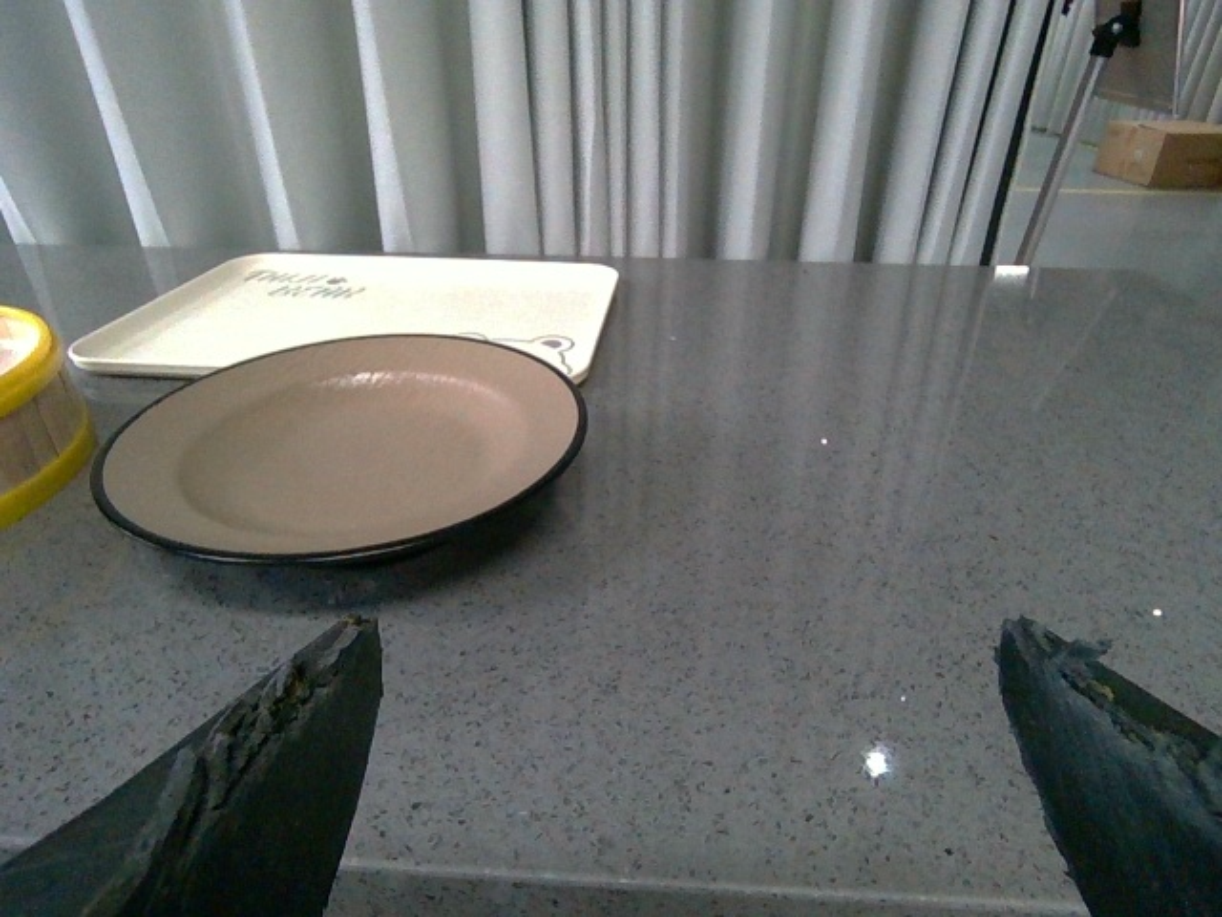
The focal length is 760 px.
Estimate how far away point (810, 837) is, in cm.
23.3
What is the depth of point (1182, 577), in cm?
34.3
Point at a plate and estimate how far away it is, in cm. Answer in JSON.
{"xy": [358, 447], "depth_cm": 40.8}
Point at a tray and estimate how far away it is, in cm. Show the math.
Location: (260, 304)
Edges: (129, 314), (604, 318)
Apparent span = √((604 − 129)² + (318 − 314)²) = 475 px
Physical span ≈ 38.2 cm
Depth = focal length × physical span ÷ apparent span = 760 × 38.2 ÷ 475 = 61.1 cm
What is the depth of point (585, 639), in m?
0.310
